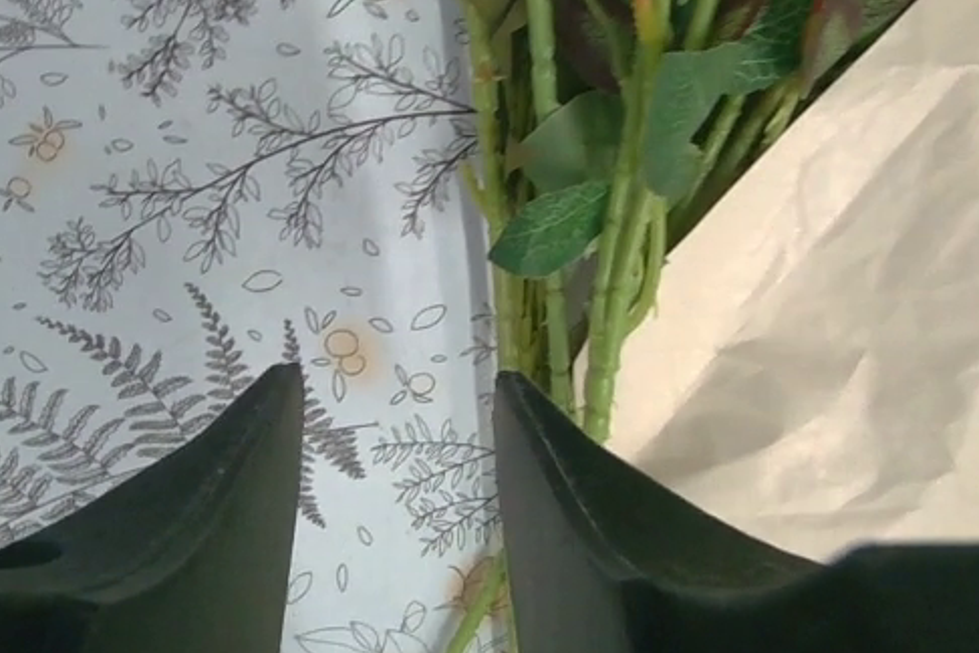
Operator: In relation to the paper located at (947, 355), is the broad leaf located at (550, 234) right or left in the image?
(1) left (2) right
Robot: (1) left
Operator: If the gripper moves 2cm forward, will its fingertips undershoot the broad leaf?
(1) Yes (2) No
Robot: (1) Yes
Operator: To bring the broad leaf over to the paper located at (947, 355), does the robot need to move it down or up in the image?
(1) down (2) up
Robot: (1) down
